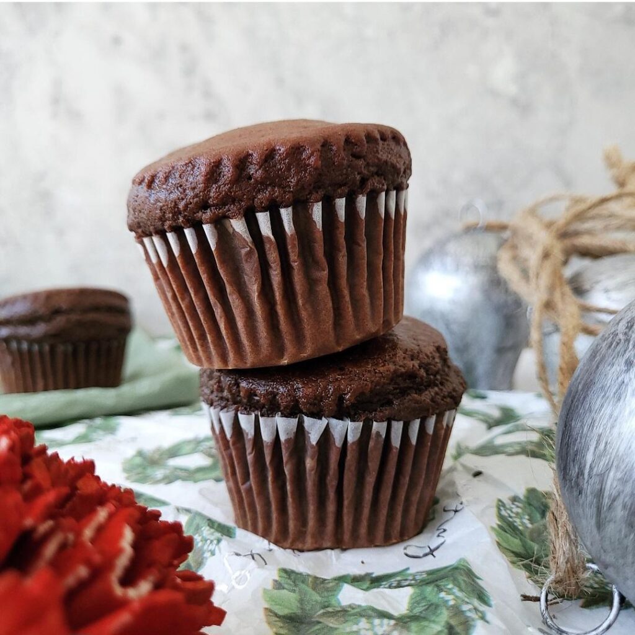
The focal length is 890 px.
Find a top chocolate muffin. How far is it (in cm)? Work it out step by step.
Position in the image: (266, 170)
Edge pixels: (128, 199), (405, 146)
Span in pixels = sqrt((405 - 128)^2 + (199 - 146)^2) = 282 px
True span ≈ 6.6 cm
Distance from the camera = focal length * true span / span in pixels = 890 * 6.6 / 282 = 20.8 cm
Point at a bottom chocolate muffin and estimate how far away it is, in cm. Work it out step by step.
Position in the image: (338, 439)
Edge pixels: (227, 483), (464, 390)
Span in pixels = sqrt((464 - 227)^2 + (483 - 390)^2) = 255 px
True span ≈ 6.4 cm
Distance from the camera = focal length * true span / span in pixels = 890 * 6.4 / 255 = 22.3 cm
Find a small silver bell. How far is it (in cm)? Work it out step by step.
Position in the image: (470, 305)
Edge pixels: (446, 239), (502, 389)
Span in pixels = sqrt((502 - 446)^2 + (389 - 239)^2) = 160 px
True span ≈ 5.9 cm
Distance from the camera = focal length * true span / span in pixels = 890 * 5.9 / 160 = 32.8 cm
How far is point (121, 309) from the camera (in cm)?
37.9
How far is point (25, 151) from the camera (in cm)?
45.1
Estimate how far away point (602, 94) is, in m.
0.440
